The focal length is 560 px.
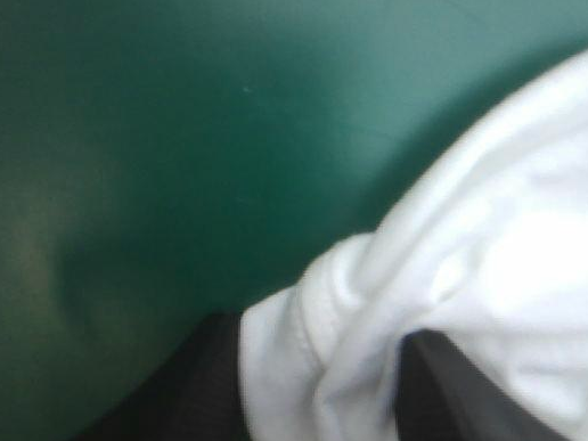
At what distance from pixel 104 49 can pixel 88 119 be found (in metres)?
0.01

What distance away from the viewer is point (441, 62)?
0.10 m

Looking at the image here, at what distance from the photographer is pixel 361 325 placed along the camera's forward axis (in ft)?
0.37

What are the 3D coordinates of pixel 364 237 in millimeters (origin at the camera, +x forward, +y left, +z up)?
(112, -14, -3)

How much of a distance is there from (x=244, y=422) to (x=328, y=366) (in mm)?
25

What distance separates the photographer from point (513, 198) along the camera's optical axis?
11.0 centimetres

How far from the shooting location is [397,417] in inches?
4.53

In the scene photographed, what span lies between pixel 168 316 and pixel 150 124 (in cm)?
3.9

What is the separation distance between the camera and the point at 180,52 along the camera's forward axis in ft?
0.34

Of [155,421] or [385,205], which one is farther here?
[385,205]

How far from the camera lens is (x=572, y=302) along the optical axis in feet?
0.38

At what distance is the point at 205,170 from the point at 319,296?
0.111 feet

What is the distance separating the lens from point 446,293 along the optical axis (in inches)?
4.42

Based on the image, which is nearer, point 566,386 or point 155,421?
point 155,421

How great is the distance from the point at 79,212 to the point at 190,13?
0.141ft

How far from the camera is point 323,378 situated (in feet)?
0.39

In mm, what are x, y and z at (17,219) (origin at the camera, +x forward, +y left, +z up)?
(110, 52, 0)

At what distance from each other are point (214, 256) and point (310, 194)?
0.075ft

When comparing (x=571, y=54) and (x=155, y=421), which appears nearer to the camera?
(x=155, y=421)

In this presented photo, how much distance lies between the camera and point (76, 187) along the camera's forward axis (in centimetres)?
10.9

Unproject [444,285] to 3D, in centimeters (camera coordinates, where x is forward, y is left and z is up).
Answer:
(11.2, -3.0, -1.3)
